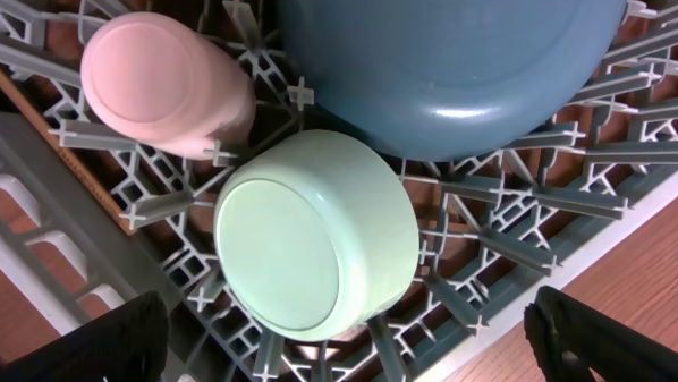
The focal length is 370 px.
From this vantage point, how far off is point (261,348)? 209mm
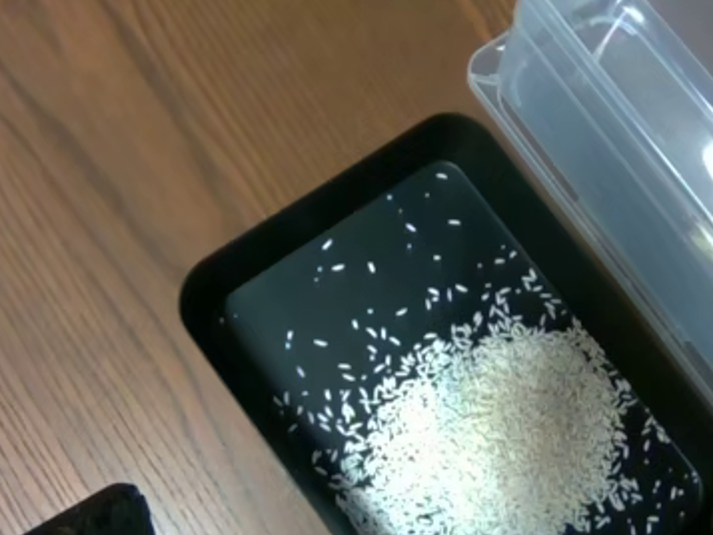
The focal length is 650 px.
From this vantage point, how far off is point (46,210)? 357mm
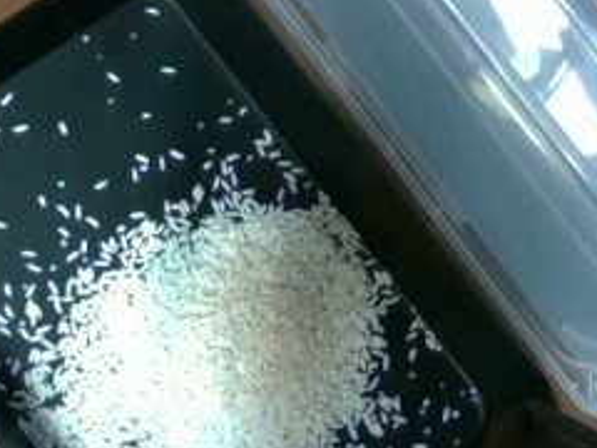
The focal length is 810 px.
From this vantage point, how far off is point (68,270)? 327mm
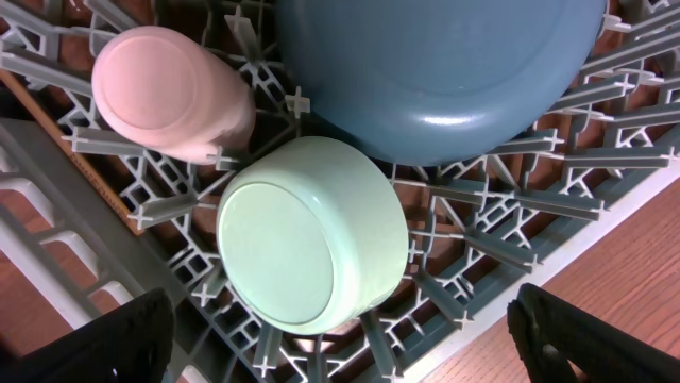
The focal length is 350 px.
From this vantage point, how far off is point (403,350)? 281mm
